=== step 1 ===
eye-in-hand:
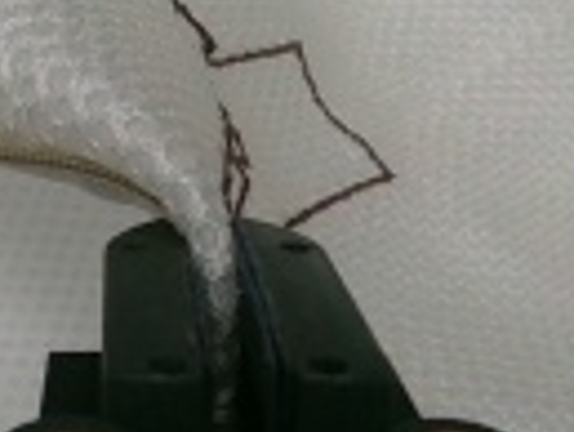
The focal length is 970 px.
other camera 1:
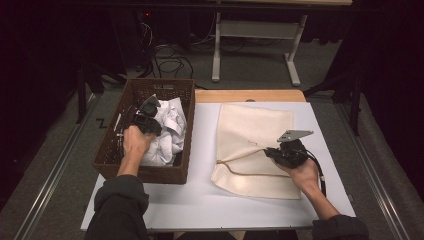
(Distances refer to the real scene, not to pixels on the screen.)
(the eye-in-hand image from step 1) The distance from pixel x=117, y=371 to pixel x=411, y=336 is 4.5 inches.
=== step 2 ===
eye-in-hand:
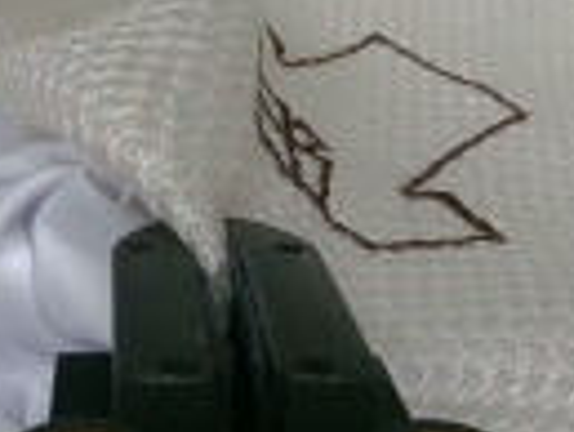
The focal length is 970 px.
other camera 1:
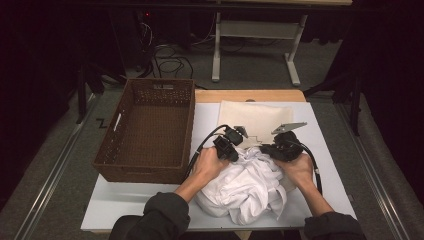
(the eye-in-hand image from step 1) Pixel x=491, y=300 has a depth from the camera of 7.8 inches.
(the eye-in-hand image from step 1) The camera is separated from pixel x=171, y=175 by 4.3 inches.
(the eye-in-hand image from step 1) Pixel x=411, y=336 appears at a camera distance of 7.3 inches.
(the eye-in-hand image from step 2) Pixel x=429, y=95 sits 8.7 inches from the camera.
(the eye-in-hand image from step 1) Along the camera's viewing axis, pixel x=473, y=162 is 8.6 inches out.
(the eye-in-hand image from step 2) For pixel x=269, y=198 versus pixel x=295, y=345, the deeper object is pixel x=269, y=198.
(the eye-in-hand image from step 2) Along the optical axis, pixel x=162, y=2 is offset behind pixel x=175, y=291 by 2.1 inches.
